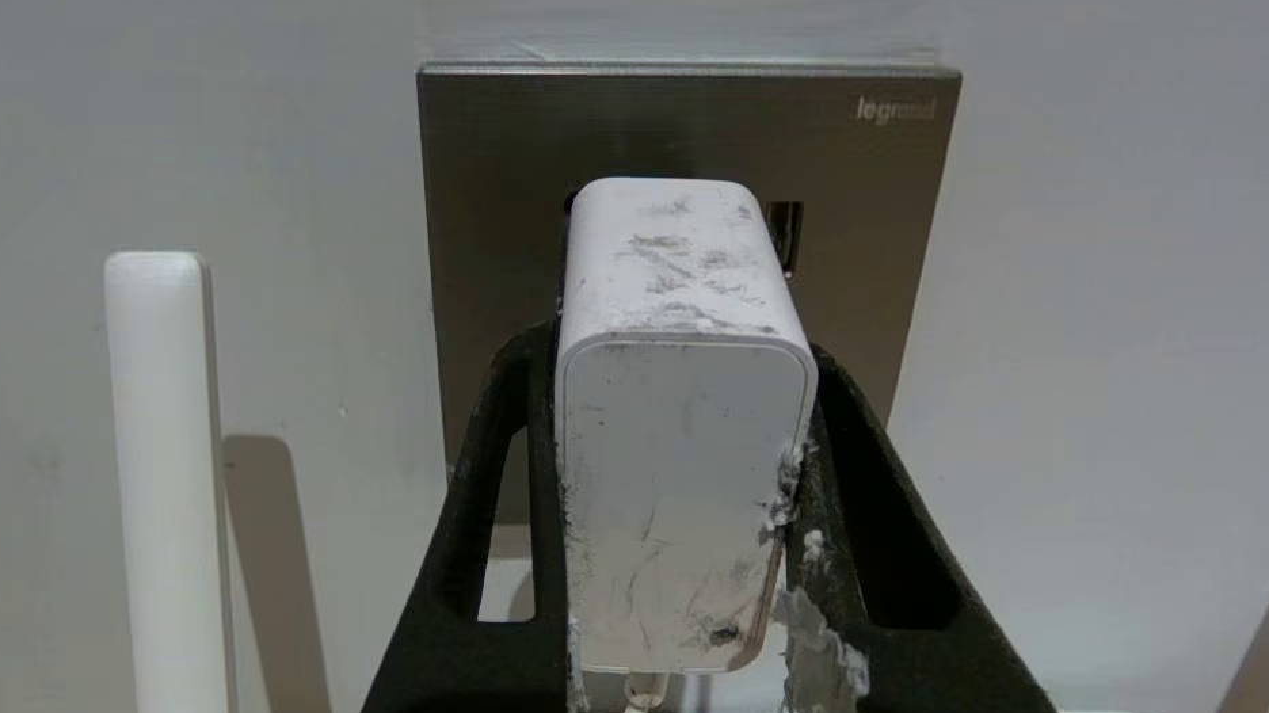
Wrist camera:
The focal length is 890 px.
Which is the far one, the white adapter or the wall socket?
the wall socket
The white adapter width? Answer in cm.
~2.9 cm
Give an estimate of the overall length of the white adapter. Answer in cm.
~6.9 cm
